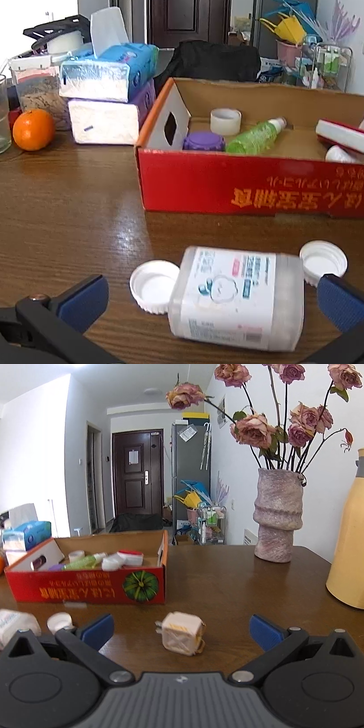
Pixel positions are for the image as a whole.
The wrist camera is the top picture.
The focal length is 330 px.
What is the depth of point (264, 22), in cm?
248.9
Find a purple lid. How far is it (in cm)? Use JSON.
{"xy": [203, 143], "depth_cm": 40.6}
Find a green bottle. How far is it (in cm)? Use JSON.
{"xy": [258, 136], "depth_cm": 40.2}
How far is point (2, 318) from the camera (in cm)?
7.9
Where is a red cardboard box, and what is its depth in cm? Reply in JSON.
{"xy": [286, 191], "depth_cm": 30.3}
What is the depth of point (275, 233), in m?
0.305
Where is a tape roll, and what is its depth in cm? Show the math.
Location: (225, 122)
Endpoints: (209, 121), (241, 124)
Size in pixels = √((241 - 209)² + (124 - 121)²) = 32 px
Real size ≈ 4.4 cm
Depth = focal length · real size / size in pixels = 330 · 4.4 / 32 = 45.4 cm
